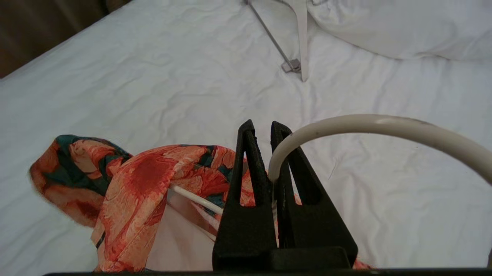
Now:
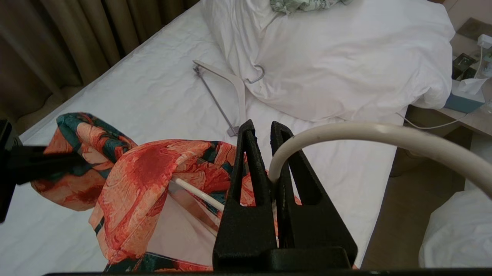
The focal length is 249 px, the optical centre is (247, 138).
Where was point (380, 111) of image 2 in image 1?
out of view
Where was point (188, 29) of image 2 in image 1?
out of view
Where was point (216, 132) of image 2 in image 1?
[267, 65]
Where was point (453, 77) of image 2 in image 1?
out of view
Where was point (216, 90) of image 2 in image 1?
[268, 18]
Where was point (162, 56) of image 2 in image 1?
out of view
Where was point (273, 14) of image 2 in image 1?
out of view
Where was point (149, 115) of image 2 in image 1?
[182, 43]
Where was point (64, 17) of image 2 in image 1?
out of view
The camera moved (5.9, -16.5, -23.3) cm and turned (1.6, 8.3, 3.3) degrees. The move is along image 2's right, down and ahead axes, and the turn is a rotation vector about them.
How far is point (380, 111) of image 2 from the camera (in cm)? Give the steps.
Same point in image 1: out of view, so can't triangulate
Depth ≈ 96.9 cm
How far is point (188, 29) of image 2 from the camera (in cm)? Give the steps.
Same point in image 1: out of view, so can't triangulate
Depth ≈ 120.5 cm
